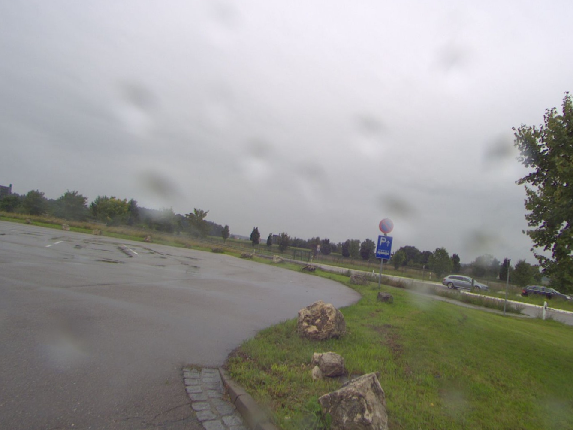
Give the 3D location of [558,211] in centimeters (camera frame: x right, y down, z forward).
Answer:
(533, -7, 782)

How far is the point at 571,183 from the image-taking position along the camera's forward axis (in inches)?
282

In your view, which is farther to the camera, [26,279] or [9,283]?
[26,279]

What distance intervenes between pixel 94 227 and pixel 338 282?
136 ft

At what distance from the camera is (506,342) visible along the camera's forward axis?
8531mm

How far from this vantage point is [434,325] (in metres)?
8.35

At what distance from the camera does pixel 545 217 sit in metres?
8.59

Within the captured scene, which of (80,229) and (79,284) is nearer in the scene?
(79,284)

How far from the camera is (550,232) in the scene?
8892 mm

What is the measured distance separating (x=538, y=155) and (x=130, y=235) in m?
46.1

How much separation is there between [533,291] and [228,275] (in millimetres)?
32469

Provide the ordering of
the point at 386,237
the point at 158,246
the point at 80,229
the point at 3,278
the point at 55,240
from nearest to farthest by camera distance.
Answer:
1. the point at 3,278
2. the point at 386,237
3. the point at 55,240
4. the point at 158,246
5. the point at 80,229

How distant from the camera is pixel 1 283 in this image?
802 centimetres

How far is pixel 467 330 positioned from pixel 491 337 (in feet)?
1.69

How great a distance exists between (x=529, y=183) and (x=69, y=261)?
500 inches

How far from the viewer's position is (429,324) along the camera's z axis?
332 inches

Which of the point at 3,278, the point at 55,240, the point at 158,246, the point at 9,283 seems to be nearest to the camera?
the point at 9,283

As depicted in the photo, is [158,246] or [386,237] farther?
[158,246]

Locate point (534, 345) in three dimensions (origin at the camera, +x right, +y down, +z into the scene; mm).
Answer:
(5712, 2885, 9137)

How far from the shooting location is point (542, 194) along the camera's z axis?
9495 mm

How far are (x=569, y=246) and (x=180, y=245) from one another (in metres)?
39.4

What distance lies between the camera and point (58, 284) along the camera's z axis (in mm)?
8661

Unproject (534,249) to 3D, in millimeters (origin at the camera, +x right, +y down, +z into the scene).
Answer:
(4979, 658, 8045)
